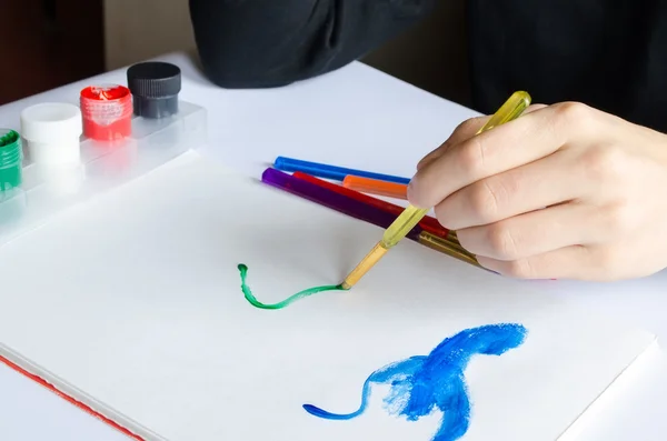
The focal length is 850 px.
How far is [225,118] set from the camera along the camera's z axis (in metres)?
0.79

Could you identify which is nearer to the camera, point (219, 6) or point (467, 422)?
point (467, 422)

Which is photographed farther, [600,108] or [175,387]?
[600,108]

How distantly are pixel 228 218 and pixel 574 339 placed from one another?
0.26 metres

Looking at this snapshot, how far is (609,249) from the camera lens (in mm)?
565

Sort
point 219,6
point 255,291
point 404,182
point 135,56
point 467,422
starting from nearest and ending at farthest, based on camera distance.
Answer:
point 467,422
point 255,291
point 404,182
point 219,6
point 135,56

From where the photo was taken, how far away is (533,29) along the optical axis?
0.97 m

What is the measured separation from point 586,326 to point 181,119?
0.37 m

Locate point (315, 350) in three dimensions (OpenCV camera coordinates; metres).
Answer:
(-0.01, 0.08, 0.51)

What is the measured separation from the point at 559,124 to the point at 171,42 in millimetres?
1214

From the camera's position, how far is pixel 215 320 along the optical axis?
1.74 feet

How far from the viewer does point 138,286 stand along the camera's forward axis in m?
0.55

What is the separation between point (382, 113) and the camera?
819mm

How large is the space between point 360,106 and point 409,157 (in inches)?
4.2

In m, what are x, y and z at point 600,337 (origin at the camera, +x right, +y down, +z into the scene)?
(0.17, 0.08, 0.55)

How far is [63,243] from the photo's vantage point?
1.94ft

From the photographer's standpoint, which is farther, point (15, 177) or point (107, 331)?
point (15, 177)

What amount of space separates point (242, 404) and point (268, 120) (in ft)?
1.24

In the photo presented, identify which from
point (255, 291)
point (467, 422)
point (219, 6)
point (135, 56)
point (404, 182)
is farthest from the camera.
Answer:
point (135, 56)

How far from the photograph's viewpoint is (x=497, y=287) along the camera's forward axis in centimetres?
59

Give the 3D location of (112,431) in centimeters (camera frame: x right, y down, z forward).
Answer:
(-12, 11, 45)

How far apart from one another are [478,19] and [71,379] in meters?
0.72

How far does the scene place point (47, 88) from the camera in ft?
6.77
